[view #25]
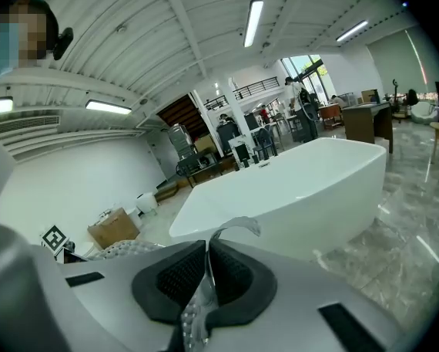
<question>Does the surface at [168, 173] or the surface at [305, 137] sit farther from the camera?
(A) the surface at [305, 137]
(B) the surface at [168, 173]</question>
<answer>(B)</answer>
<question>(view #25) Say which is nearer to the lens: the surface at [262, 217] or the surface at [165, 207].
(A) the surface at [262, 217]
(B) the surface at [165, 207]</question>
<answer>(A)</answer>
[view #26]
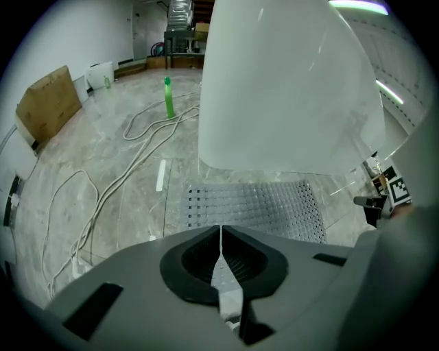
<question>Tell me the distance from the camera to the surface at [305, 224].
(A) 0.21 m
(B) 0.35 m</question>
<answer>(B)</answer>
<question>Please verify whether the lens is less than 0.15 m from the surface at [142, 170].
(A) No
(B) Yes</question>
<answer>(A)</answer>
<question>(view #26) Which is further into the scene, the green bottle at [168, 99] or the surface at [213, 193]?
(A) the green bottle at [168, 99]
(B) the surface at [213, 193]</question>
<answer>(A)</answer>
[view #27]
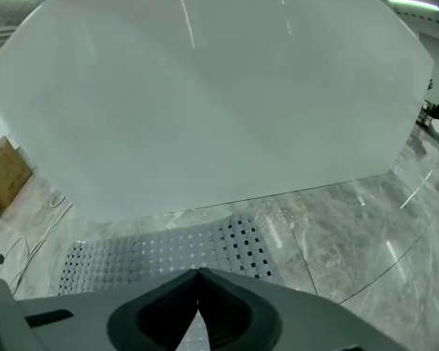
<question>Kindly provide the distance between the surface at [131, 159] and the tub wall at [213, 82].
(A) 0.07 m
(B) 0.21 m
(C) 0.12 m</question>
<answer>(B)</answer>
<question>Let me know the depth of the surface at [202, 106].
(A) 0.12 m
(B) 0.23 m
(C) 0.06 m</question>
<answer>(B)</answer>
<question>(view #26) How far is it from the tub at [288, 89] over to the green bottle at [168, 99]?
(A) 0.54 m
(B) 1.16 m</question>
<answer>(A)</answer>
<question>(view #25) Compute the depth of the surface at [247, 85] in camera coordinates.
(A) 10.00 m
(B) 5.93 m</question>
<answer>(B)</answer>
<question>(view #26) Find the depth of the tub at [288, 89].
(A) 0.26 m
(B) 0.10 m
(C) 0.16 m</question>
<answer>(C)</answer>
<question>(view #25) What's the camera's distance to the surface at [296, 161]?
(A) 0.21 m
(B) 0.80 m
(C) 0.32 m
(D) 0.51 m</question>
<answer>(B)</answer>
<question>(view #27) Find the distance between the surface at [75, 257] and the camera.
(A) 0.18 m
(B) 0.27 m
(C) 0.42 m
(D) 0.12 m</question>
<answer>(B)</answer>
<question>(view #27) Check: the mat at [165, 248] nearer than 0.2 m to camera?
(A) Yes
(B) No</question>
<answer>(B)</answer>
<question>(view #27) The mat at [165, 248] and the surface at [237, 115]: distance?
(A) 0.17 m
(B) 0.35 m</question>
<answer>(B)</answer>
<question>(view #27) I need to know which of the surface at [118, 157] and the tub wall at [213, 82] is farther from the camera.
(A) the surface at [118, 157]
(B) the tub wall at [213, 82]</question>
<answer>(A)</answer>
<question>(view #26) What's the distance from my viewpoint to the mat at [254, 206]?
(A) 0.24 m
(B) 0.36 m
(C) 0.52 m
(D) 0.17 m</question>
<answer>(B)</answer>
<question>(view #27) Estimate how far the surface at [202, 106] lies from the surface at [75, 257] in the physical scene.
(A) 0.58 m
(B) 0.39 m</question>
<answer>(A)</answer>
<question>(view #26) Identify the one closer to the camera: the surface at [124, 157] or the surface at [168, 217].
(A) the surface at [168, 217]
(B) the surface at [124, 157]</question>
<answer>(A)</answer>
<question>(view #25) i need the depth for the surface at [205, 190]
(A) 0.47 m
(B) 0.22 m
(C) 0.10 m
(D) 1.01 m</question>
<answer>(D)</answer>
